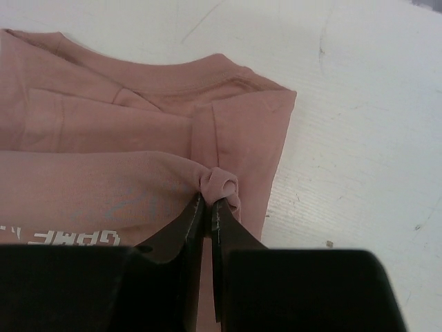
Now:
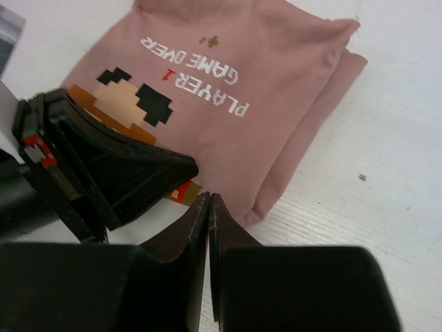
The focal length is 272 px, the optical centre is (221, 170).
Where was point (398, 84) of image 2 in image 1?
[367, 134]
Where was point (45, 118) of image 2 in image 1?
moved
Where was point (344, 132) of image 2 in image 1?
[310, 194]
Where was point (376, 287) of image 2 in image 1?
on the gripper
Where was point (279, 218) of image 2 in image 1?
hidden
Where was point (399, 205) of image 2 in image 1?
hidden
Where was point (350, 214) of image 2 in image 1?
hidden
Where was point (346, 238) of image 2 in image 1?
hidden
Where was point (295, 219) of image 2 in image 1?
hidden
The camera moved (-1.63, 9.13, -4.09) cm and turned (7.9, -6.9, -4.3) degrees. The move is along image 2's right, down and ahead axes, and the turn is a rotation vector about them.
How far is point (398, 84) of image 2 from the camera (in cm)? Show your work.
Same point in image 1: (367, 134)
Lens distortion: small
Corrected for the turn = (367, 134) rotated by (-7.9, 6.9, 4.3) degrees = (412, 183)
Shift in y = 183 - 84 = 99 px
Pixels from centre = 183 - 170 = 13 px
Depth = (focal length × move down - pixels from centre × move ahead) / shift = (272 × 9.13 - 13 × (-4.09)) / 99 = (2483.36 - (-53.17)) / 99 = 2536.53 / 99 = 25.6 cm
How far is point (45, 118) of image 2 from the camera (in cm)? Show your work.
Same point in image 1: it moved, so can't triangulate
Depth by eye ≈ 15.6 cm
